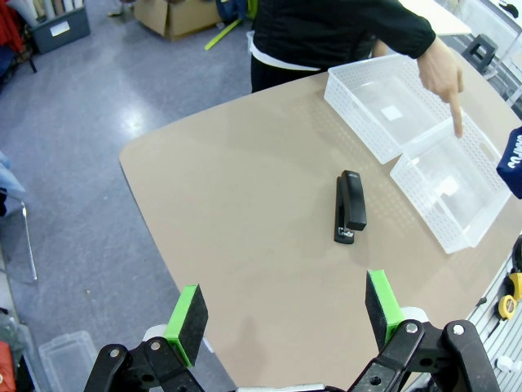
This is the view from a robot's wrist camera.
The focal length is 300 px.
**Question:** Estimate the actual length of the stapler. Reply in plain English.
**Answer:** The overall length of the stapler works out to 4.6 in.

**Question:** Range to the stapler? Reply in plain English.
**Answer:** From where the picture was taken, the stapler is about 16.8 in away.

